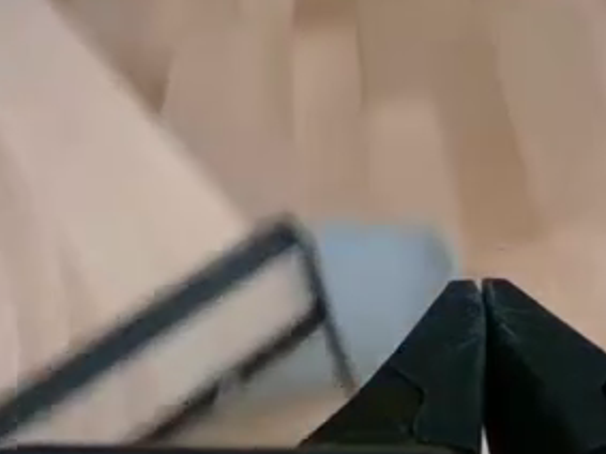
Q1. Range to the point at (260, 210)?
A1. 0.42 m

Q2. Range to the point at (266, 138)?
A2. 0.46 m

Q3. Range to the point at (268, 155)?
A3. 0.45 m

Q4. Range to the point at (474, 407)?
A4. 0.06 m

